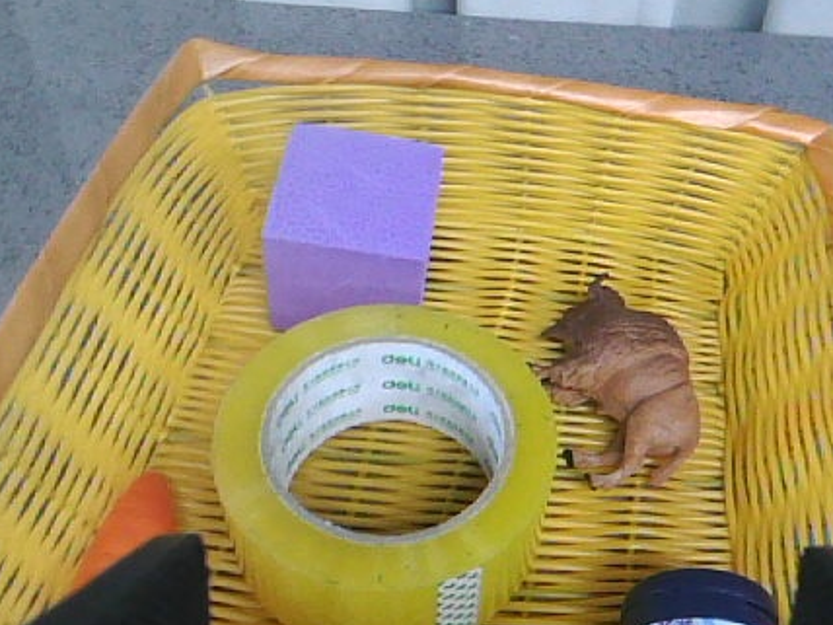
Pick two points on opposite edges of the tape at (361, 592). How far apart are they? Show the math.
Actual span ≈ 10.4 cm
Edge pixels: (217, 480), (549, 480)
Apparent span = 549 − 217 = 332 px
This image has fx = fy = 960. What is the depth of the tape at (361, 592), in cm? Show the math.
Distance from the camera = focal length × actual span ÷ apparent span = 960 × 10.4 ÷ 332 = 30.1 cm
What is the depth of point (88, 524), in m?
0.318
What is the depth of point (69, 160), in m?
0.469
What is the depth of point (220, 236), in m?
0.406
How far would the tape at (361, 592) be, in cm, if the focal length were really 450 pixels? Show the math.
Distance from the camera = focal length × actual span ÷ apparent span = 450 × 10.4 ÷ 332 = 14.1 cm
